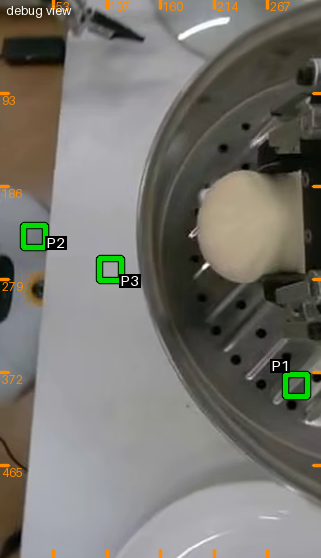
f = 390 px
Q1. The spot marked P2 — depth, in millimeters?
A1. ~1008 mm.

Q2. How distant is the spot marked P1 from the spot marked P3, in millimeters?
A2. ~242 mm.

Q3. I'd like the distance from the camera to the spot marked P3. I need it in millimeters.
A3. ~439 mm.

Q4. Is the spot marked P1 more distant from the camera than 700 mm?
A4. No.

